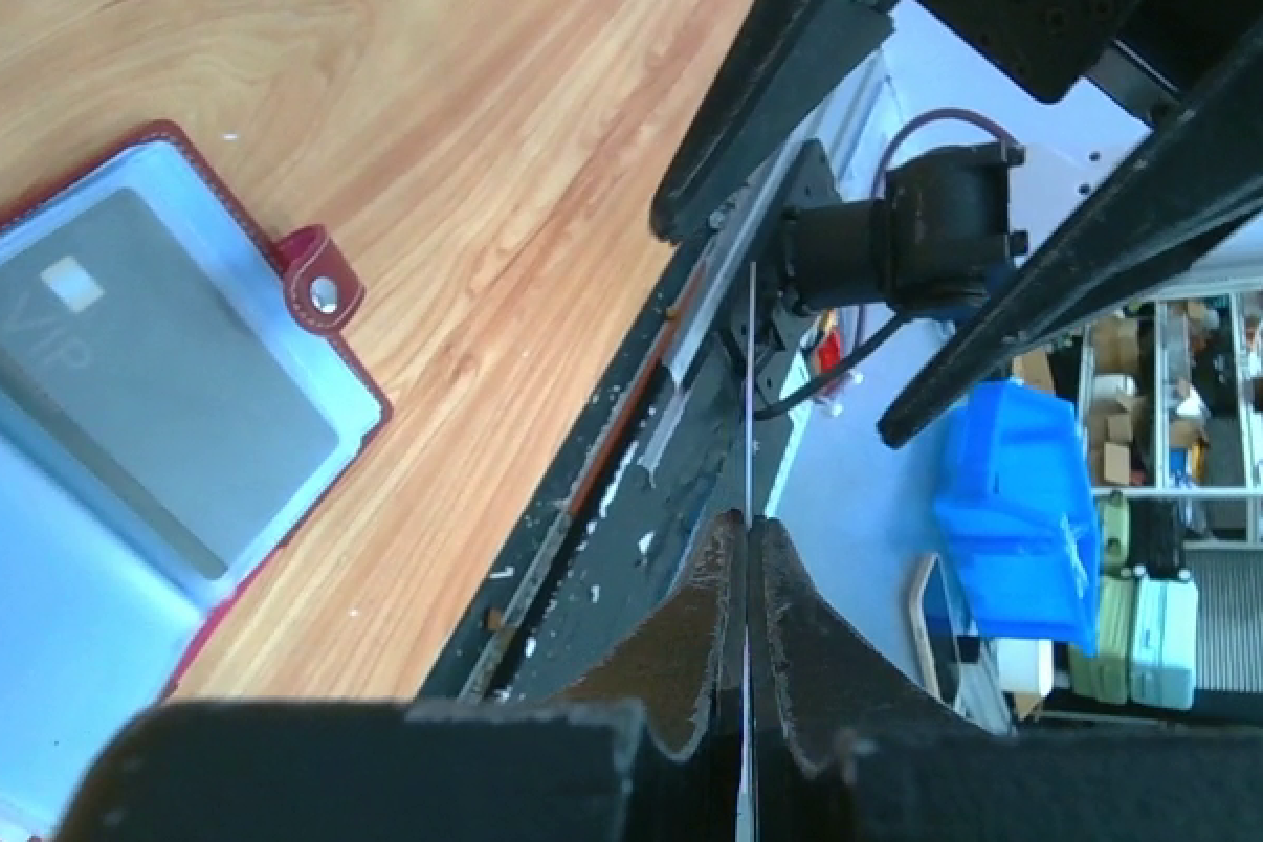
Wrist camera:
The grey card measures 2.1 in across.
The span of the grey card along its longest direction is 3.3 in.
From where the picture was taken, the card holder is about 8.7 in away.
The z-distance from the camera to the grey card is 8.2 in.
